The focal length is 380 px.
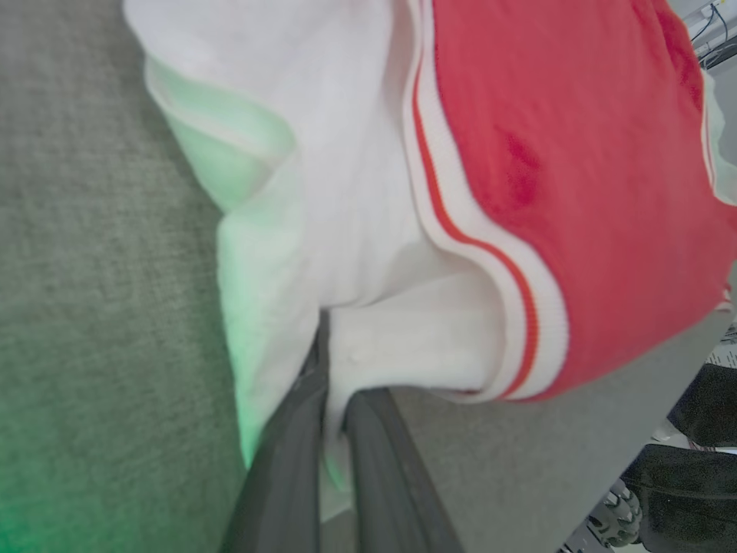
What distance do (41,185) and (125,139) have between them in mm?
18

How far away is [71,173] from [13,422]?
0.044 metres

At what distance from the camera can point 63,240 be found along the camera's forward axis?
6.1 centimetres

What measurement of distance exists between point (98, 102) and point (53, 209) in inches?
0.89

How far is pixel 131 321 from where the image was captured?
68 mm

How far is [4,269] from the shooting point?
55 mm

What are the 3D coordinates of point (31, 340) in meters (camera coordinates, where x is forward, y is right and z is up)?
(0.058, -0.057, -0.011)

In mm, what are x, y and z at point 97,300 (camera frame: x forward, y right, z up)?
(64, -50, -5)

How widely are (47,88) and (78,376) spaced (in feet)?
0.170

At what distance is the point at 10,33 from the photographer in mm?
56

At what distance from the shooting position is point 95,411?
0.206 ft

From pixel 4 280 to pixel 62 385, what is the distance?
0.020m

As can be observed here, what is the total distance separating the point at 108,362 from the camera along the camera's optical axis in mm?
65

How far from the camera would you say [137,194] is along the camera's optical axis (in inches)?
2.75

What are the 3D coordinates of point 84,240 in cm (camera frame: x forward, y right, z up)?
(6.4, -5.2, 0.6)

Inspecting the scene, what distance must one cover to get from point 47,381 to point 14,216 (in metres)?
0.029

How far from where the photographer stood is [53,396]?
0.059 metres

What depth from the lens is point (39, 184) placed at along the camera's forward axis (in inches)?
2.31
